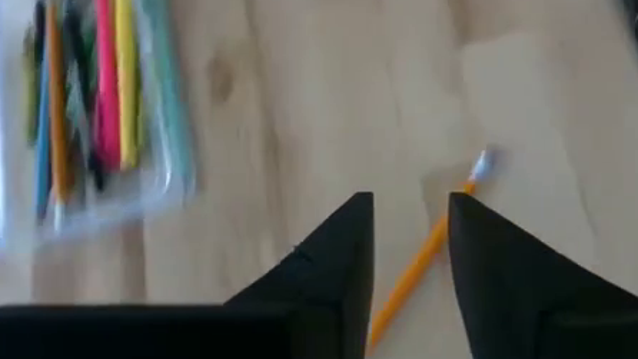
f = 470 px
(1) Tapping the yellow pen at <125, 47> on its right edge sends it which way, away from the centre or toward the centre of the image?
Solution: away from the centre
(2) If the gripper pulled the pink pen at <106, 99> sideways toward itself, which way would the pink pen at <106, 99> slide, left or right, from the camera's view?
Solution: right
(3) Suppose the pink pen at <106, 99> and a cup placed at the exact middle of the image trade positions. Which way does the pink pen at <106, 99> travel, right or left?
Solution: right
